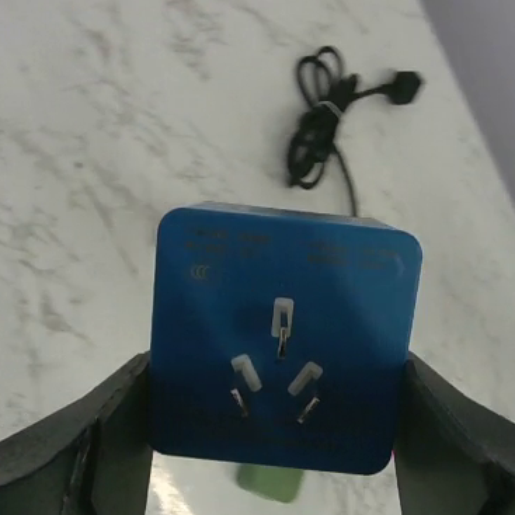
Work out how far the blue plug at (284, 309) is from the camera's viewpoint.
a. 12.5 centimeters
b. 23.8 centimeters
a
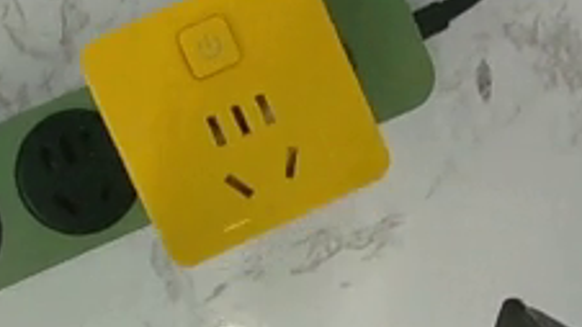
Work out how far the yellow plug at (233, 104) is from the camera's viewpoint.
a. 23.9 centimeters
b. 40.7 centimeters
a
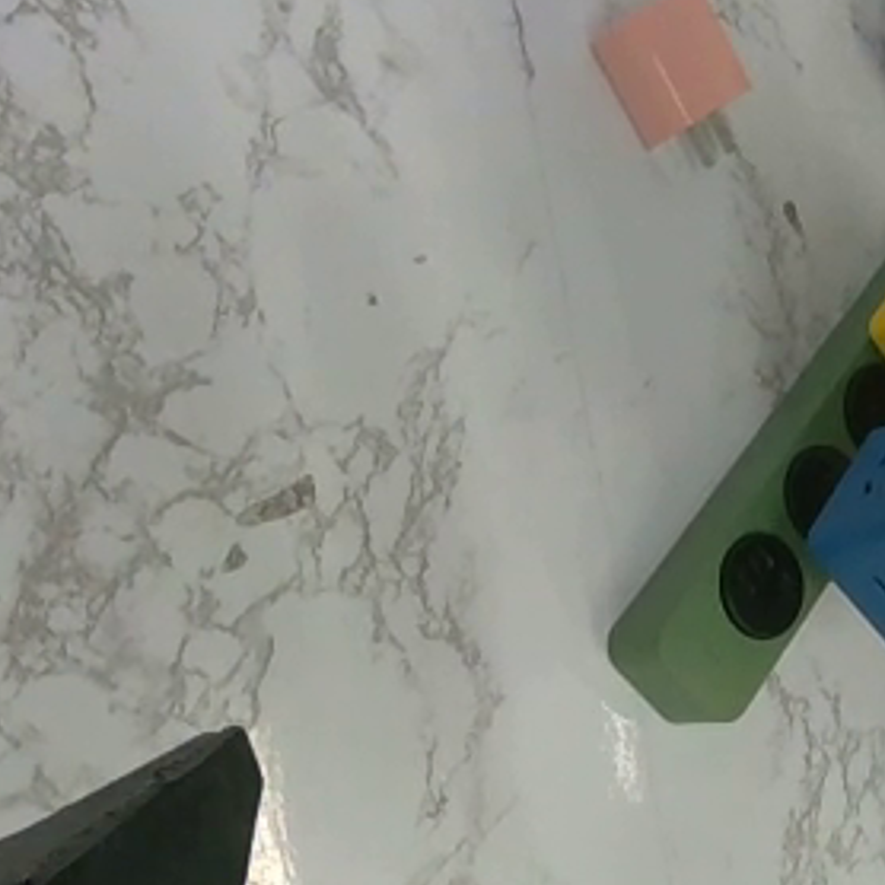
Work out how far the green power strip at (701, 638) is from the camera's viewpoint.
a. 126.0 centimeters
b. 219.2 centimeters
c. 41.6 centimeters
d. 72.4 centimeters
c
